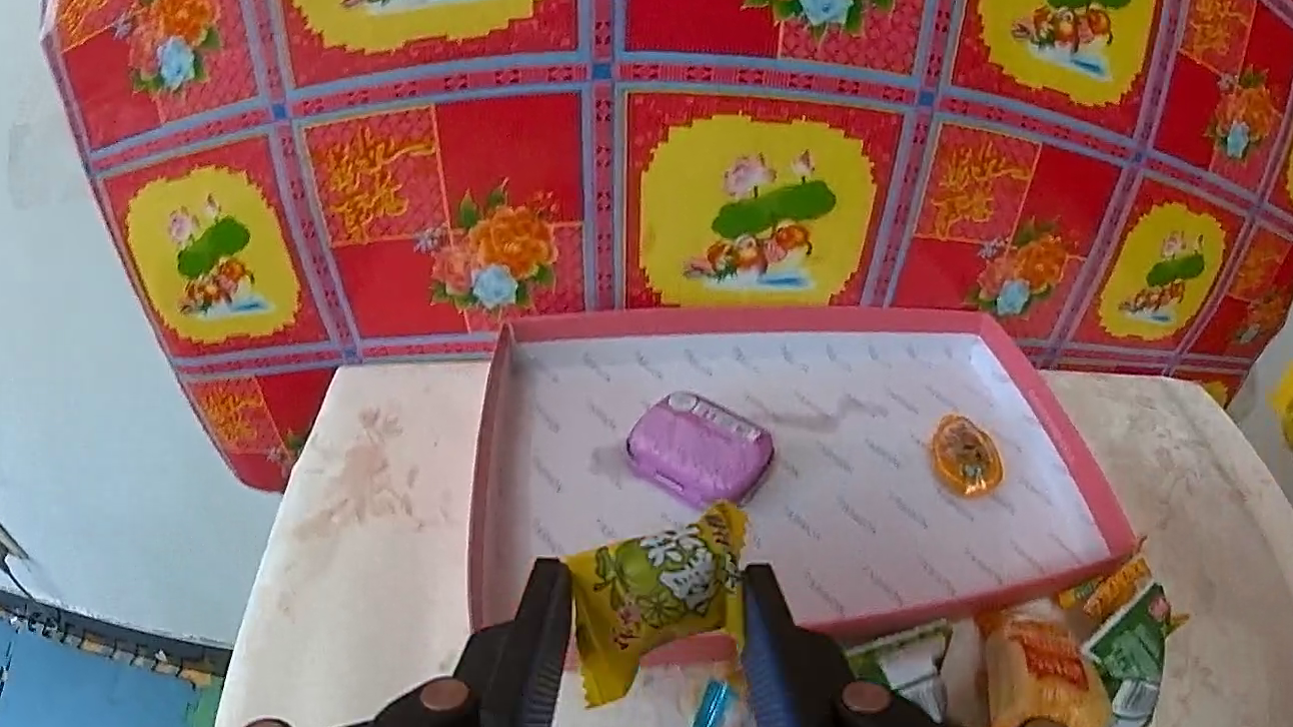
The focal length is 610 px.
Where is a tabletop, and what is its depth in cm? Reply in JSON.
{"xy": [363, 539], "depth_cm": 23.7}
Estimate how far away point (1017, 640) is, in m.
0.18
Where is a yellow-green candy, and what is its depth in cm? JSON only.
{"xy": [659, 599], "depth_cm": 11.1}
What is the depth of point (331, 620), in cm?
20.8
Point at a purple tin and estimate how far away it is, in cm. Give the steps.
Location: (699, 449)
Endpoints: (638, 418), (759, 484)
Size in the image = sqrt((759 - 638)^2 + (484 - 418)^2) = 138 px
Physical size: about 5.9 cm
Depth = focal length * physical size / size in the image = 610 * 5.9 / 138 = 26.1 cm
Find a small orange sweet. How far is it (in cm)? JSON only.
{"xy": [969, 459], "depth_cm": 25.6}
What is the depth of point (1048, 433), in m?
0.27
